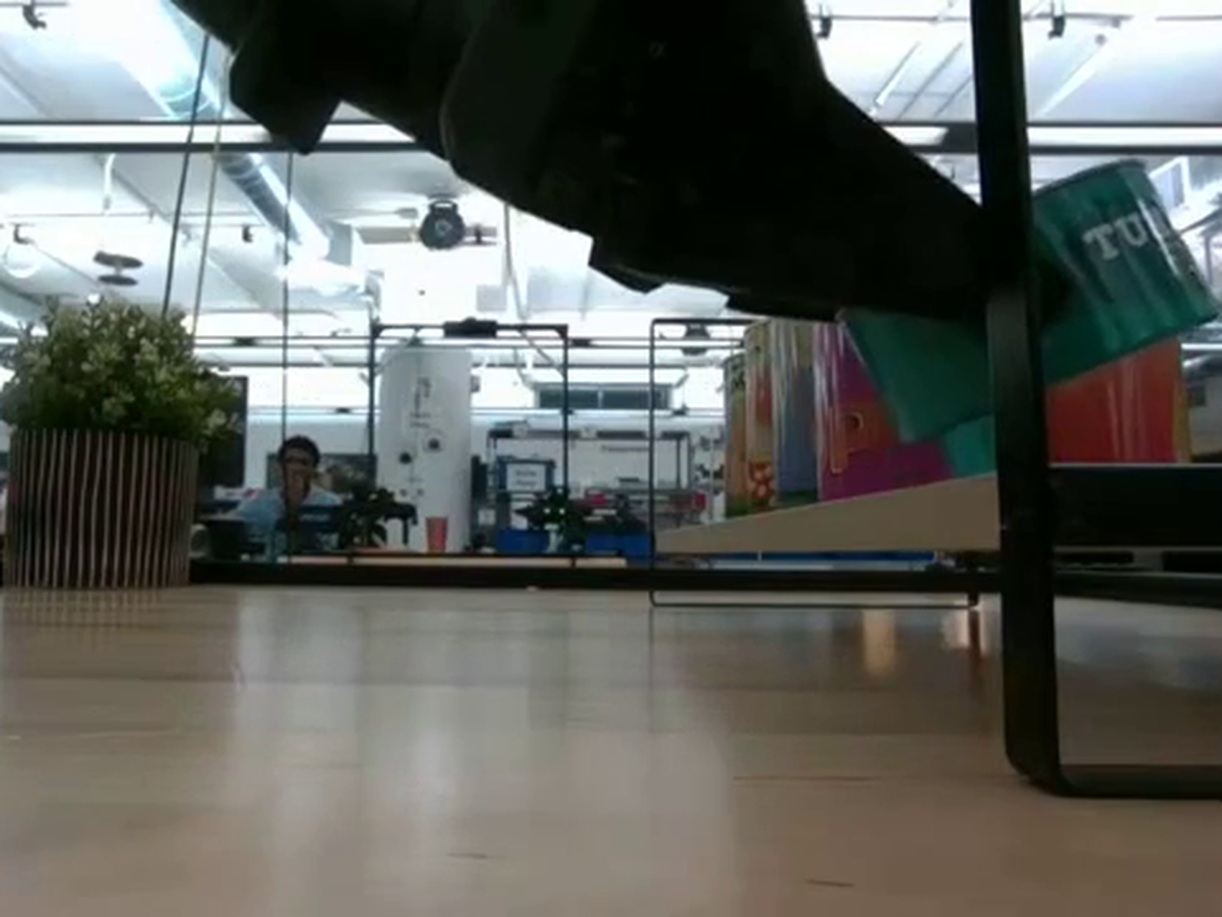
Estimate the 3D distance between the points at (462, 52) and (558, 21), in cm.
1.7
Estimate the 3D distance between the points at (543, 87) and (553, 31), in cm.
0.8
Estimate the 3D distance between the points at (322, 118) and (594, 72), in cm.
16.1
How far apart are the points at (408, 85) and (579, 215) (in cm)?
9.4
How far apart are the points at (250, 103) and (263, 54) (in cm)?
1.3
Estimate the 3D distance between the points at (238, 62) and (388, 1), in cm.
5.4
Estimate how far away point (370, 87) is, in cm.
22.6
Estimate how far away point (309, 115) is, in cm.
25.7
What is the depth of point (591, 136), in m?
0.191
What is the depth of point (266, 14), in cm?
23.3
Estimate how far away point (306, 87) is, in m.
0.250
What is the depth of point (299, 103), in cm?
25.1
